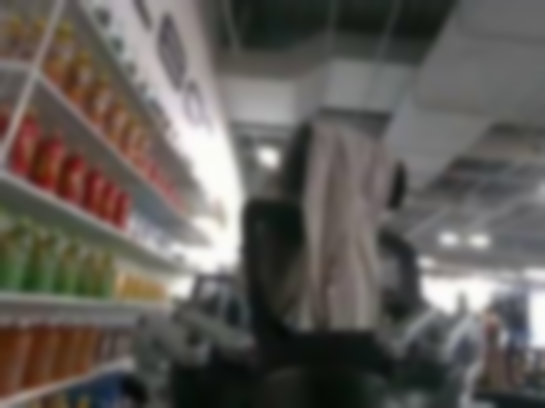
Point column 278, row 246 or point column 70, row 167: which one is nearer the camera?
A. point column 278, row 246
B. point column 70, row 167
A

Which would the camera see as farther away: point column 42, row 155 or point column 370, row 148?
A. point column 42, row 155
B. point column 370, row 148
A

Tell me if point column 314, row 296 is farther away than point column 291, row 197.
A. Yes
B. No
B

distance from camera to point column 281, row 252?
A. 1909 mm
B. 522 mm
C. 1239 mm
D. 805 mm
B

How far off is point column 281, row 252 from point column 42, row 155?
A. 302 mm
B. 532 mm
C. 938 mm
B

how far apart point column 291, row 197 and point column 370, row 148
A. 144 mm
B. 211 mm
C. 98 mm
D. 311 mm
A

